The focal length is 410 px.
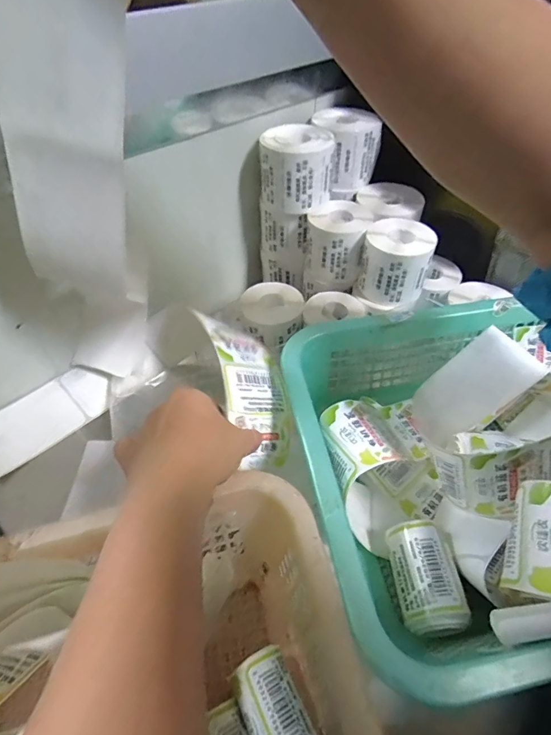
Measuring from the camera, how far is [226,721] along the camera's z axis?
23.2 cm

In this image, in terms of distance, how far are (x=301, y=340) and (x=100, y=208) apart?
17.8 centimetres

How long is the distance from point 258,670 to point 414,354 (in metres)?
0.282

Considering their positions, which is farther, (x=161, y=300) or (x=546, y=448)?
(x=161, y=300)

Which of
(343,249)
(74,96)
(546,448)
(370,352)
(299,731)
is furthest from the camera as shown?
(343,249)

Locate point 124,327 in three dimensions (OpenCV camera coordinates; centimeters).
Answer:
(-16.0, -4.3, 43.6)

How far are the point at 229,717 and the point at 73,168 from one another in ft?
1.049

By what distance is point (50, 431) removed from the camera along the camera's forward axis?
0.398m

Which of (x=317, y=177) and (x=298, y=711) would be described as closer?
(x=298, y=711)

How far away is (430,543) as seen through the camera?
279 millimetres

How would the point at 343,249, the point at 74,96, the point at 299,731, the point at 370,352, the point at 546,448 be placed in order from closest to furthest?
the point at 74,96, the point at 299,731, the point at 546,448, the point at 370,352, the point at 343,249

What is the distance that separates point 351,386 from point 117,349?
0.246 metres

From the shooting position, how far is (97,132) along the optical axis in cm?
21.4

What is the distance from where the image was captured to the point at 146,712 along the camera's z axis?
0.120 metres

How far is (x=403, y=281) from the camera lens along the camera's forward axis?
40.0 centimetres

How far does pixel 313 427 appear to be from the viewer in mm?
297

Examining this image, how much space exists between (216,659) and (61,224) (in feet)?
0.972

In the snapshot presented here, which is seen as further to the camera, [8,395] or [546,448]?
[8,395]

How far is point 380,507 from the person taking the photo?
1.096 ft

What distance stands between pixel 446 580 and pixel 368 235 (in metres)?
0.302

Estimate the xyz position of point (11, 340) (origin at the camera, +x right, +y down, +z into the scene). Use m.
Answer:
(-0.233, -0.024, 0.366)

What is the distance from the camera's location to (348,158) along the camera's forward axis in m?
0.440

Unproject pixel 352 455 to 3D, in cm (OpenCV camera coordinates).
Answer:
(5.3, 6.1, 28.1)
